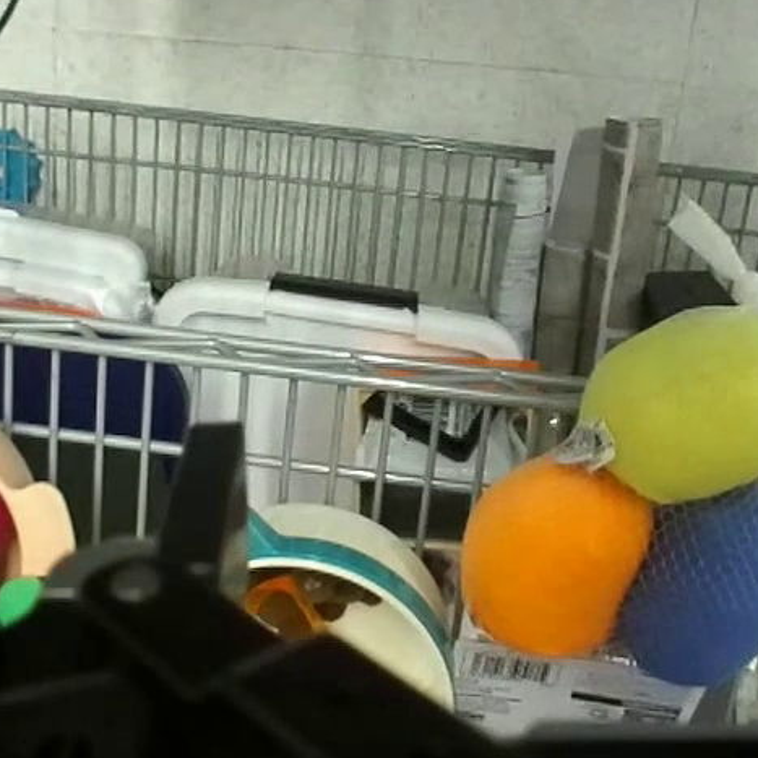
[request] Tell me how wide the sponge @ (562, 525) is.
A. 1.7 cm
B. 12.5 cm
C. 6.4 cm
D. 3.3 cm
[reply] C.
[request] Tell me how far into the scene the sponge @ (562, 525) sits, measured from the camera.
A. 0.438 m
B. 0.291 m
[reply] A.
